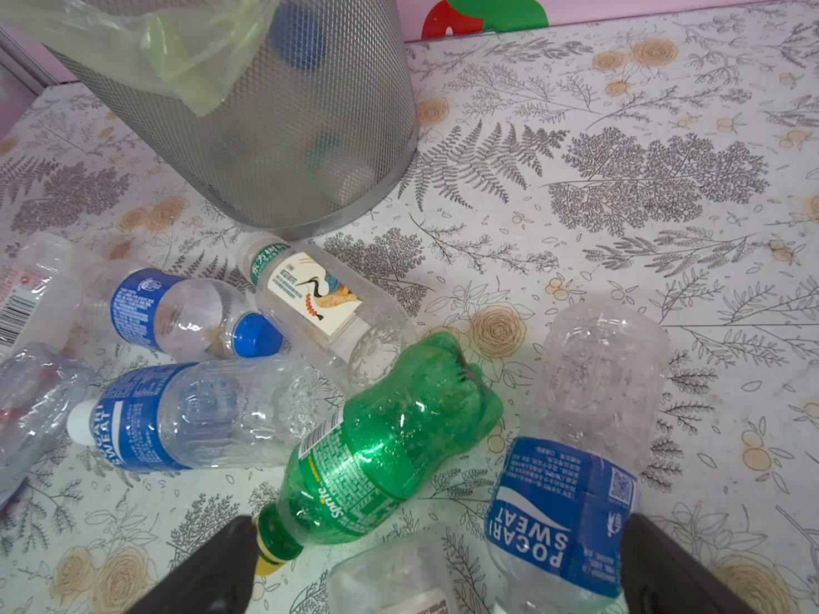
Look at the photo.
### Rotate this image 180 degrees: would the barcode bottle near (396,612) then appear higher than the Sprite bottle near (373,456)?
yes

### A caption banner slides in from one edge of the photo. From which edge, bottom or top, must it come to cover the Sprite bottle near (373,456) before the barcode bottle near (396,612)?
top

